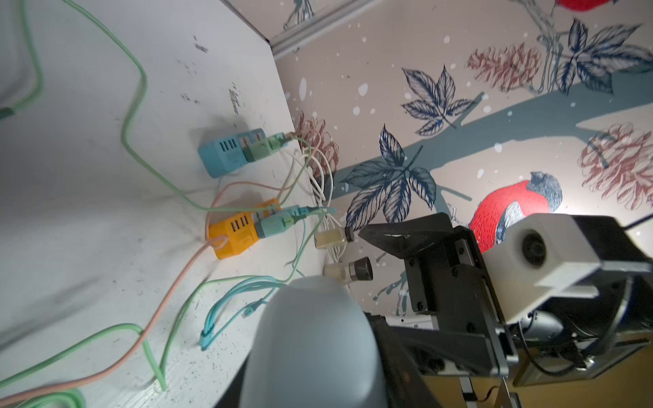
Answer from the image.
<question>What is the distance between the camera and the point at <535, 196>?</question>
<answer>24.8 in</answer>
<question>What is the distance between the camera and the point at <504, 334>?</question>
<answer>6.5 in</answer>
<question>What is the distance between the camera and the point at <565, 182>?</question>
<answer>23.8 in</answer>
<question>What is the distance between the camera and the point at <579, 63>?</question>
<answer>22.0 in</answer>
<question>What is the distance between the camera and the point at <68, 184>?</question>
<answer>7.6 in</answer>
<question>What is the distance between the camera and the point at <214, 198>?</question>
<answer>13.4 in</answer>
